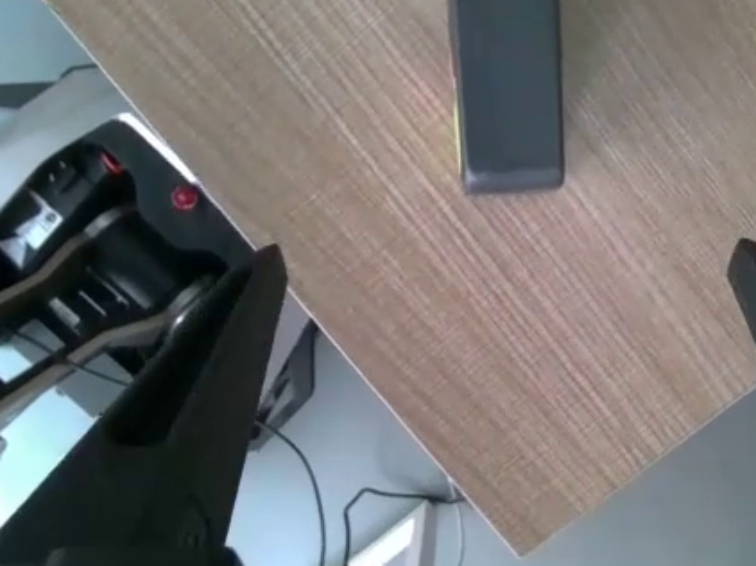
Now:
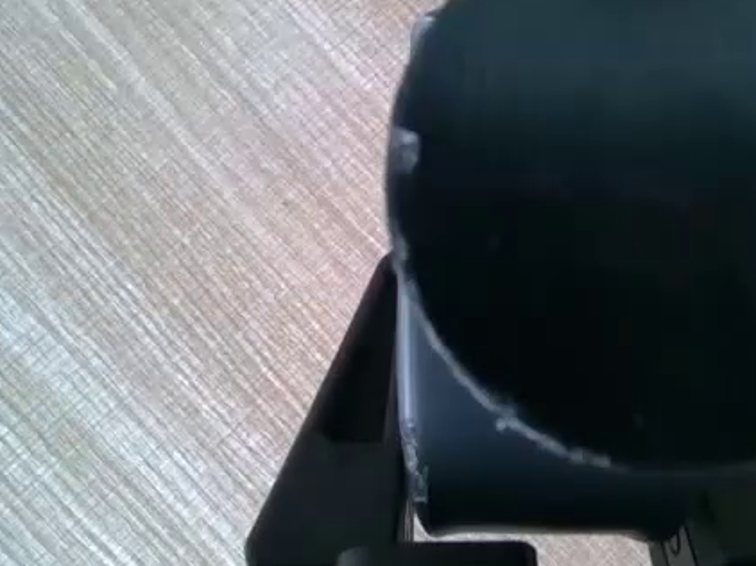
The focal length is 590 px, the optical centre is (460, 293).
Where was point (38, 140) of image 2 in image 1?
out of view
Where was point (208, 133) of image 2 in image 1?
out of view
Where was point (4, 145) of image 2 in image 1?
out of view
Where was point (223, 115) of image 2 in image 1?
out of view
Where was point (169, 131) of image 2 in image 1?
out of view
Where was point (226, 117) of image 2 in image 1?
out of view
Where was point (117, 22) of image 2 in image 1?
out of view
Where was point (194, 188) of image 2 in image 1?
out of view
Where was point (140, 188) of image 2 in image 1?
out of view
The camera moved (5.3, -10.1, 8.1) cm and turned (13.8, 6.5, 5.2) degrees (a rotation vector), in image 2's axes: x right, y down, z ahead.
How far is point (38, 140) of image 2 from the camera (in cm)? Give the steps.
In image 1: out of view, so can't triangulate
Depth ≈ 18.3 cm
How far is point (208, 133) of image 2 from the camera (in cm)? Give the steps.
In image 1: out of view, so can't triangulate
Depth ≈ 18.8 cm
